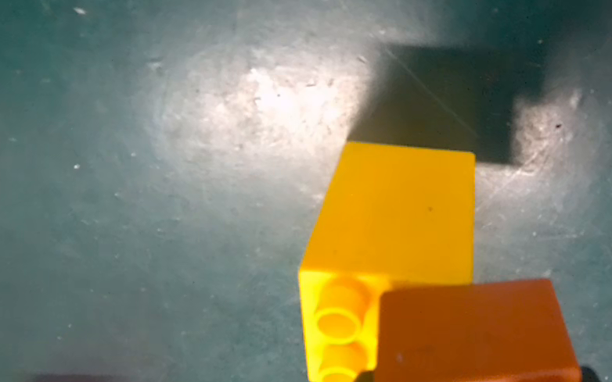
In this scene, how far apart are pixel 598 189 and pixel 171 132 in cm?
10.8

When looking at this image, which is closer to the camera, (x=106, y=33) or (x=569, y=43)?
(x=569, y=43)

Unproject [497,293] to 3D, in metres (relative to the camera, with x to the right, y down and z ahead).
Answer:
(0.031, 0.016, 0.084)

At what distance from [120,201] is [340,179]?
7.0 centimetres

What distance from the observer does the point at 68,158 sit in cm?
15.8

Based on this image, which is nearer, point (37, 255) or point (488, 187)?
point (488, 187)

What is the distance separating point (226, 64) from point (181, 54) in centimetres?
1.0

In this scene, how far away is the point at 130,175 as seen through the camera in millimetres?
156

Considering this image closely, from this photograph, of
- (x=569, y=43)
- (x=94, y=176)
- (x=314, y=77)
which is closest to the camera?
(x=569, y=43)

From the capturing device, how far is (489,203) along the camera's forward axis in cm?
13.2

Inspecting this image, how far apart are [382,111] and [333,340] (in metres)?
0.048

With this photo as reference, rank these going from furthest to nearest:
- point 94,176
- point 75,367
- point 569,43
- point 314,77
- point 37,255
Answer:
point 75,367 > point 37,255 > point 94,176 > point 314,77 > point 569,43

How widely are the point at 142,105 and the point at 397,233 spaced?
0.233ft

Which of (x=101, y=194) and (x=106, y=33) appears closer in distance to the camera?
(x=106, y=33)

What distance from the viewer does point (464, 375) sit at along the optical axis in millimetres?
74

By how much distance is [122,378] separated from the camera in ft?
0.697

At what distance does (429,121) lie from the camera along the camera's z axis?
122mm

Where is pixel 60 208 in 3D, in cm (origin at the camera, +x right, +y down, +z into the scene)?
(-6.2, 0.2, 16.9)

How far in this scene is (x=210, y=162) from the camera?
14.6 cm

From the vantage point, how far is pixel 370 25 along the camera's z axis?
0.112 m

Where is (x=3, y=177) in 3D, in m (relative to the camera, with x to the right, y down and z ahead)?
(-0.075, -0.005, 0.167)

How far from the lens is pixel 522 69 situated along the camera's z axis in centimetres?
10.8

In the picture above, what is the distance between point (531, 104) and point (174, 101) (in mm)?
85
